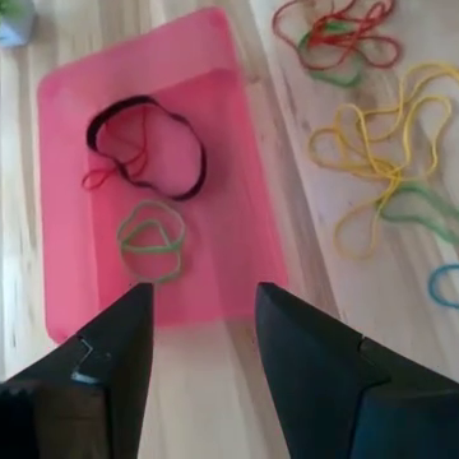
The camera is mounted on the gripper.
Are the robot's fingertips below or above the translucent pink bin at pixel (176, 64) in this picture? The robot's fingertips appear below the translucent pink bin at pixel (176, 64) in the picture.
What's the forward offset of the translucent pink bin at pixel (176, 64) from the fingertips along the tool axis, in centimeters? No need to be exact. Something like 33 cm.
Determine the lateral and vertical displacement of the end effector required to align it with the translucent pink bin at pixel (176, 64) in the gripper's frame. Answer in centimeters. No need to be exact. Shift 1 cm left and 7 cm up.
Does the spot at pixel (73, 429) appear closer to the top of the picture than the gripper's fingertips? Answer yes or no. No.
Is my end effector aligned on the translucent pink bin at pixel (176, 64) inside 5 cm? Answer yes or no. no
